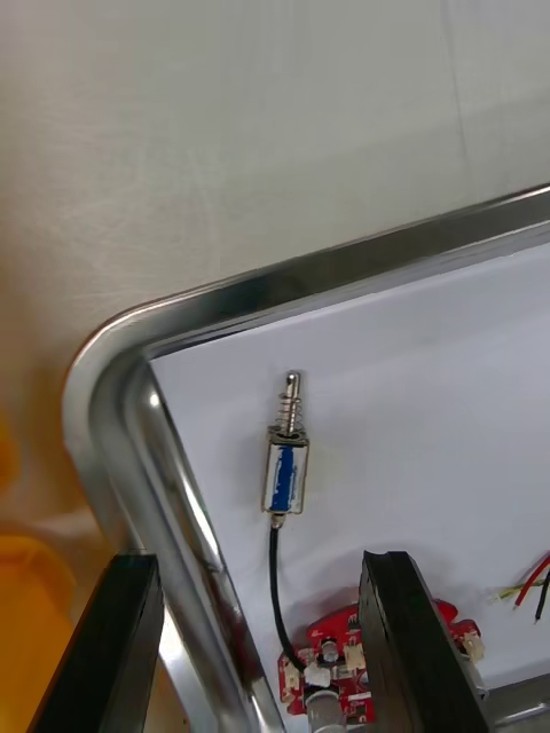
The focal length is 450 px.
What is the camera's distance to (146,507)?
0.534ft

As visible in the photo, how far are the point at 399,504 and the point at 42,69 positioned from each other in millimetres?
209

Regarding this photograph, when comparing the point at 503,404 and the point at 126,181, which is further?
the point at 503,404

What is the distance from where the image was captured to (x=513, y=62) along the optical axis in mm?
156

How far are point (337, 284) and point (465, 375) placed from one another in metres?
0.078

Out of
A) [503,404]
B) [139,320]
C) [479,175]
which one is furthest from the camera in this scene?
[503,404]

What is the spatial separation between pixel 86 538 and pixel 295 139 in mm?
176

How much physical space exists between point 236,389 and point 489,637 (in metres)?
0.176

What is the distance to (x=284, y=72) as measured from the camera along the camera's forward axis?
151 mm

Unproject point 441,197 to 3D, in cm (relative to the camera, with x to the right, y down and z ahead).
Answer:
(6.5, -5.8, 16.5)

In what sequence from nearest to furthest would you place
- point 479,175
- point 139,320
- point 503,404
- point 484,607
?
point 139,320 → point 479,175 → point 503,404 → point 484,607

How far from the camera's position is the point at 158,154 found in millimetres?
154

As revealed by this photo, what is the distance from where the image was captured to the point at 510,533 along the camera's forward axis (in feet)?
0.659

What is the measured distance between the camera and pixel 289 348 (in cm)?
17.2

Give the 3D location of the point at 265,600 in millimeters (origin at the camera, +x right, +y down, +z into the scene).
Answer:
(1, 108, 198)

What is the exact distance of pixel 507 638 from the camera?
216mm

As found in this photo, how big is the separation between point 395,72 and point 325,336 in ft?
0.310

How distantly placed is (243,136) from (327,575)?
7.13 inches

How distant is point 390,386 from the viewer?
179 millimetres

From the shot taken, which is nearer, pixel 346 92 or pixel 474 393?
pixel 346 92

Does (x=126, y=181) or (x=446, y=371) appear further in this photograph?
(x=446, y=371)

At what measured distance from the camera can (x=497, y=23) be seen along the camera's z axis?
15.3 centimetres

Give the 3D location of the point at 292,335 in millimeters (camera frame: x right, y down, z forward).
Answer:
(11, -8, 171)
